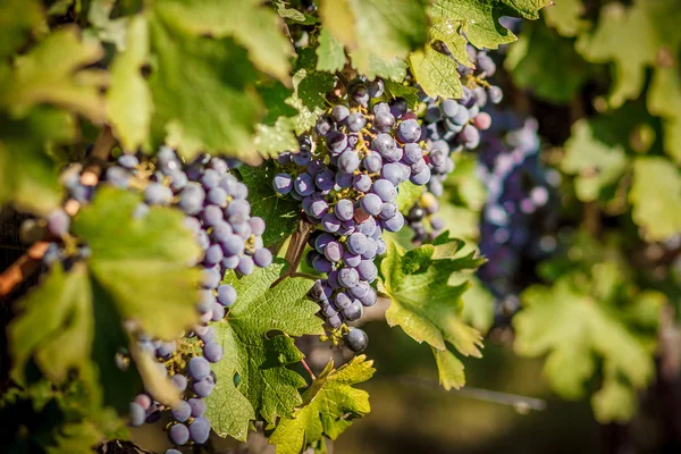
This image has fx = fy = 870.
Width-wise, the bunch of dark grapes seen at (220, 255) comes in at 10.9 centimetres.
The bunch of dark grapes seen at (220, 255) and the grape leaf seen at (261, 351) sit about 7.2 centimetres from each other.
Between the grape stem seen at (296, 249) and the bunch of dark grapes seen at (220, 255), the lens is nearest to the bunch of dark grapes.
